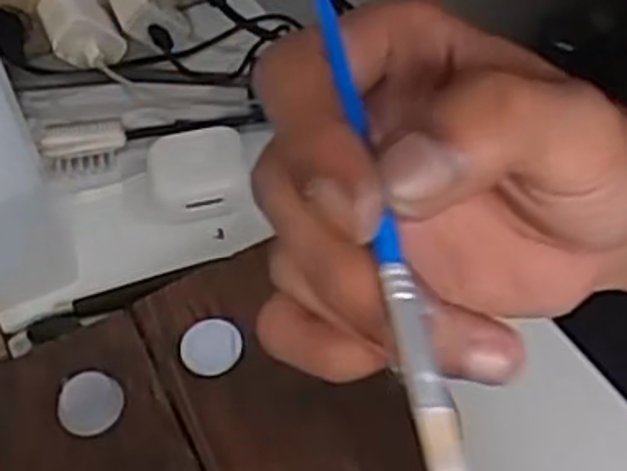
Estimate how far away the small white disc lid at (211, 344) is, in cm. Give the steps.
Endpoints: (179, 347), (244, 347)
Physical size ≈ 2.9 cm
Size in the image = 244 − 179 = 65 px
Focal length ≈ 950 px
Depth = focal length × physical size / size in the image = 950 × 2.9 / 65 = 42.4 cm
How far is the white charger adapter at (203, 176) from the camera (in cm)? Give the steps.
Endpoints: (146, 170), (248, 170)
Physical size ≈ 5.6 cm
Size in the image = 248 − 146 = 102 px
Depth = focal length × physical size / size in the image = 950 × 5.6 / 102 = 52.2 cm
